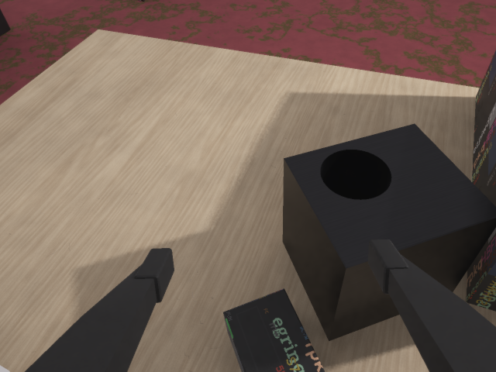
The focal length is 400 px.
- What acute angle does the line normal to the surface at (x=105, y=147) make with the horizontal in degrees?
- 90 deg
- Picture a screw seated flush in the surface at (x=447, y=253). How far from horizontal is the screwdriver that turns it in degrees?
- 0 deg
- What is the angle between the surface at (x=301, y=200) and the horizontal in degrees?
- 90 deg
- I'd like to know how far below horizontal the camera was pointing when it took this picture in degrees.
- 47 deg
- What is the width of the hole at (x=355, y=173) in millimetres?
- 36mm
